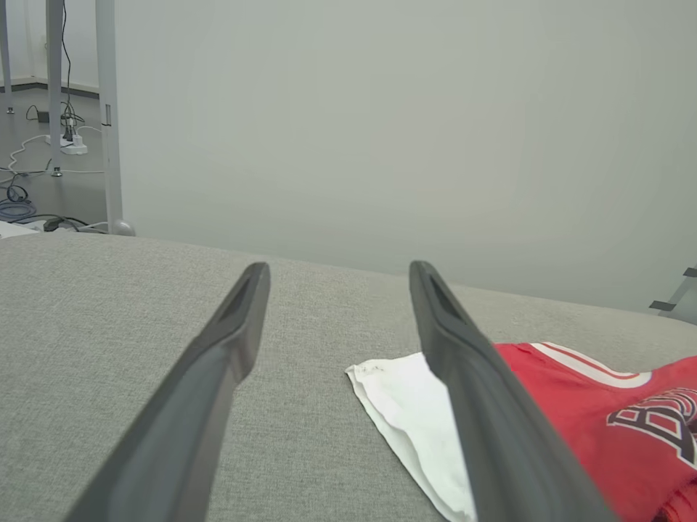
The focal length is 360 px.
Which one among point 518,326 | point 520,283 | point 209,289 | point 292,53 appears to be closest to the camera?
point 209,289

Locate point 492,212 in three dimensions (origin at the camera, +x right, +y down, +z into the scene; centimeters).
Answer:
(26.8, -9.1, 67.8)

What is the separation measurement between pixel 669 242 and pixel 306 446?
85.6 cm

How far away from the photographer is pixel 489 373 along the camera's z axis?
2.78 inches

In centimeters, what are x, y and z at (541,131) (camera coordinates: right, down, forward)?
(32.4, -21.9, 60.7)

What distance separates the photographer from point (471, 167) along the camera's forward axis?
63.2 cm

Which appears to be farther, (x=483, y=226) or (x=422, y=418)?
(x=483, y=226)

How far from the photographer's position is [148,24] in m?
0.488

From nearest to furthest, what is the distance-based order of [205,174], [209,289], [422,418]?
[422,418] → [209,289] → [205,174]

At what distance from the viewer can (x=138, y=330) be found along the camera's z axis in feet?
0.912

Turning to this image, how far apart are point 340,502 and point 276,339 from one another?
13.4cm

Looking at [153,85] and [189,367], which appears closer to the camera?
[189,367]

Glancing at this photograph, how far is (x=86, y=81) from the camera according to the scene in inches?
91.29

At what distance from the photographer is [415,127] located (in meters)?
0.591

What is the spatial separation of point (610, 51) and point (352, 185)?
0.453 m

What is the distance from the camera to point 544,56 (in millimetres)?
549

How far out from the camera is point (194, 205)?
2.090ft

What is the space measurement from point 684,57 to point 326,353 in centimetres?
73.3

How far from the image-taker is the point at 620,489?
0.217 m

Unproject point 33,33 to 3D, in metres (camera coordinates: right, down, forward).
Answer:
(-2.171, -1.572, 2.155)

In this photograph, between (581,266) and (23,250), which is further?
(581,266)

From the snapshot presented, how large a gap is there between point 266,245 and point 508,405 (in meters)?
0.653

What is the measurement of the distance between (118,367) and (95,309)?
0.076 meters
